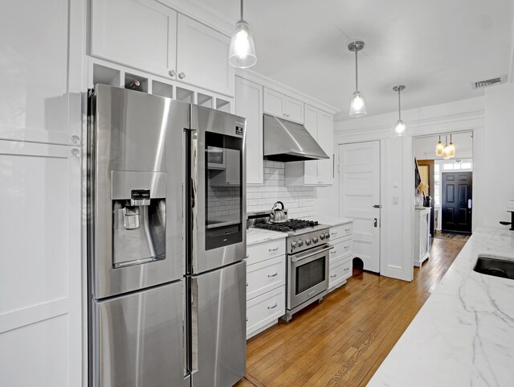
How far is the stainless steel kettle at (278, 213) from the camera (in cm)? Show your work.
Edges: (278, 200), (278, 222)
True span ~ 27.1 cm
Span in pixels = 222 - 200 = 22 px
Focal length ~ 270 px
Distance = focal length * true span / span in pixels = 270 * 27.1 / 22 = 332.6 cm
